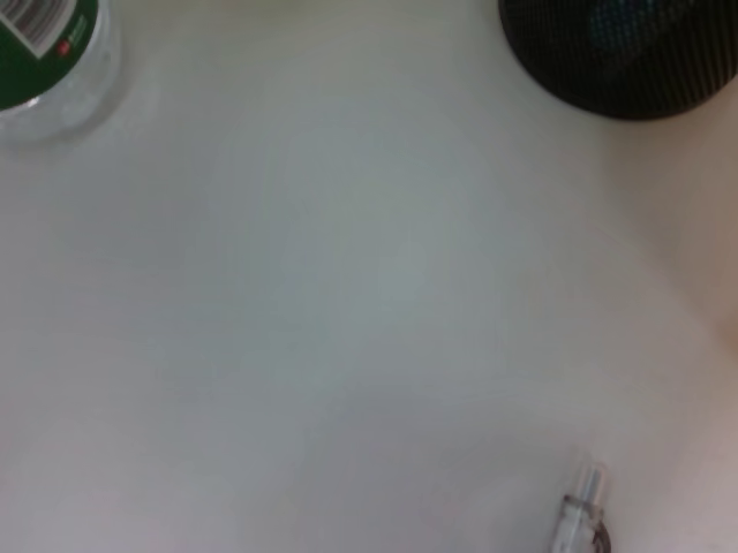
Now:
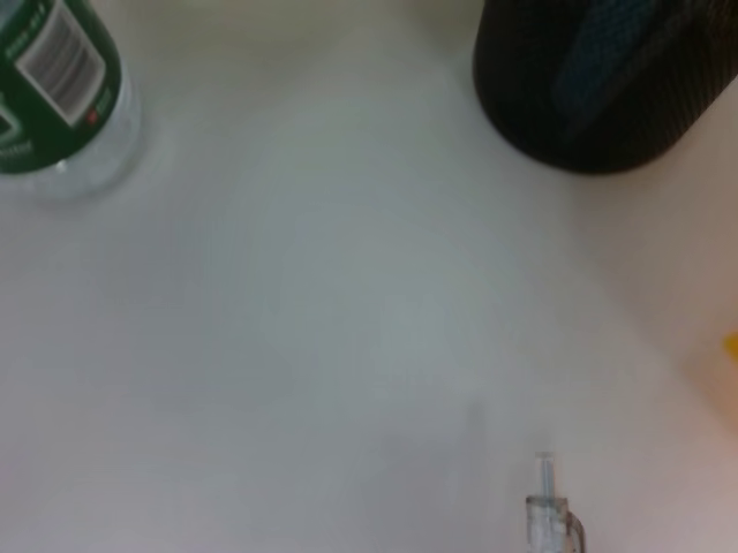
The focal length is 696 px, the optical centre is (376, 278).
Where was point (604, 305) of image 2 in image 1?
[640, 270]
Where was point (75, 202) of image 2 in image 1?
[49, 145]
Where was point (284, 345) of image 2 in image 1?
[285, 310]
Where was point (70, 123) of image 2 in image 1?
[39, 56]
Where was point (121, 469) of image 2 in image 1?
[108, 444]
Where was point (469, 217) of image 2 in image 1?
[493, 169]
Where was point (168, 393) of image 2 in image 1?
[158, 362]
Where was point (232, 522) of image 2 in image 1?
[230, 502]
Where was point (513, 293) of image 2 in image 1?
[540, 255]
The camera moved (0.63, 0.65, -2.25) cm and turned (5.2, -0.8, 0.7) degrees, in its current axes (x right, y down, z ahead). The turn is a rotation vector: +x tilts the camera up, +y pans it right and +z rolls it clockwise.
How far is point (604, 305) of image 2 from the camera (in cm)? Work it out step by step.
In image 1: (640, 270)
Lens distortion: small
With the camera's turn undone = (640, 270) rotated by (-5.2, 0.8, -0.7) degrees = (652, 330)
Parallax in x = 652 − 604 = 48 px
Pixels from centre = 652 − 376 = 276 px
Depth = (focal length × move right − pixels from centre × move ahead) / parallax = (696 × 0.63 − 276 × (-2.25)) / 48 = (438.48 − (-621)) / 48 = 1059.48 / 48 = 22.1 cm
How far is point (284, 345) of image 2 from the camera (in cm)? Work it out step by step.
In image 1: (285, 310)
Lens distortion: small
With the camera's turn undone = (285, 310) rotated by (-5.2, 0.8, -0.7) degrees = (295, 375)
Parallax in y = 375 − 345 = 30 px
Pixels from centre = 375 − 278 = 97 px
Depth = (focal length × move down − pixels from centre × move ahead) / parallax = (696 × 0.65 − 97 × (-2.25)) / 30 = (452.4 − (-218.25)) / 30 = 670.65 / 30 = 22.4 cm
